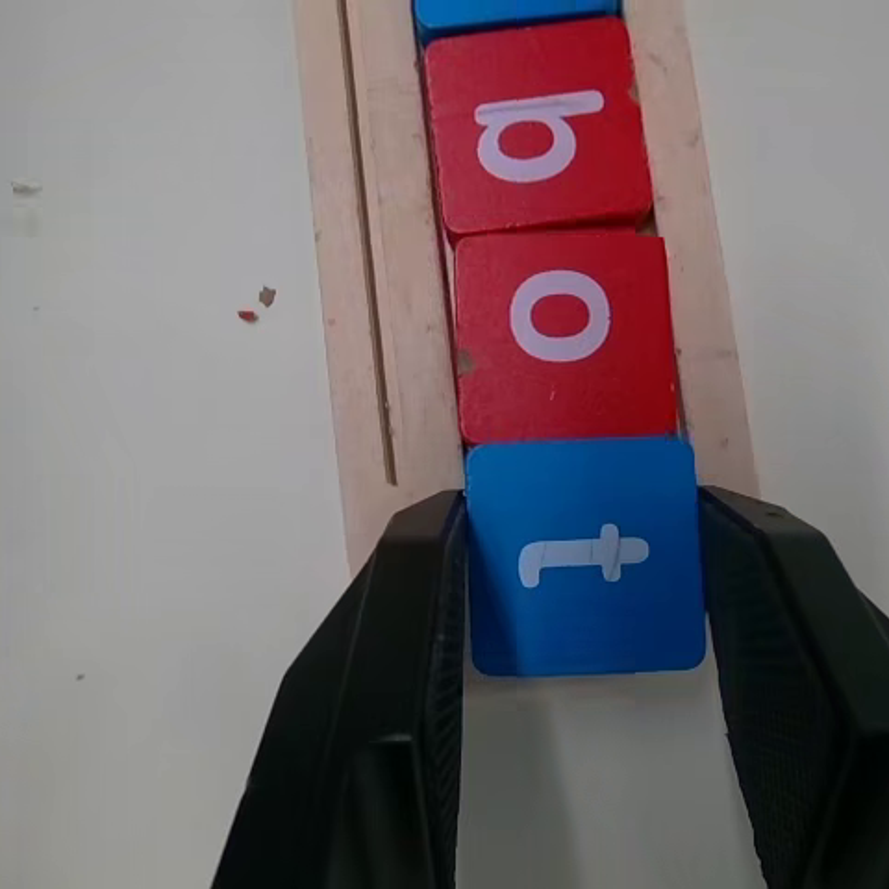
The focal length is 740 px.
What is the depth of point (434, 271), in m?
0.117
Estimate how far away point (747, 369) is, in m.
0.119
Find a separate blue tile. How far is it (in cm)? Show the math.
Position in the image: (584, 526)
Edges: (581, 442), (589, 673)
Apparent size = sqrt((589 - 581)^2 + (673 - 442)^2) = 231 px
True size ≈ 3.0 cm
Distance from the camera = focal length * true size / apparent size = 740 * 3.0 / 231 = 9.6 cm
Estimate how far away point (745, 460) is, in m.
0.117
